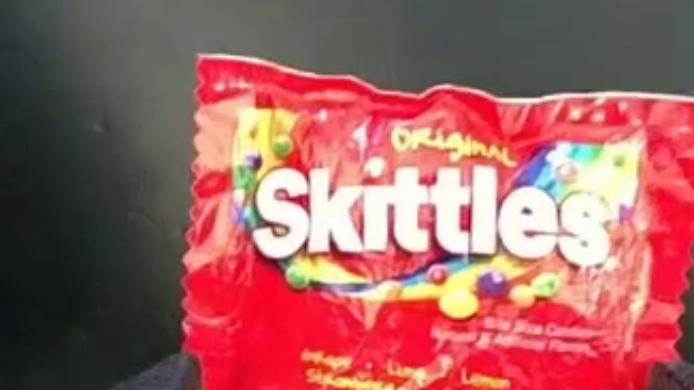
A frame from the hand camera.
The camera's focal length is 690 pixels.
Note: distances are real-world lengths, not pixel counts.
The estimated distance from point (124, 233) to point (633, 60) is 9.1 cm.
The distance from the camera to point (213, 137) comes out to 11.5 cm.
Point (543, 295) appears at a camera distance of 10.6 cm.
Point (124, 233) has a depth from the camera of 12.0 cm.
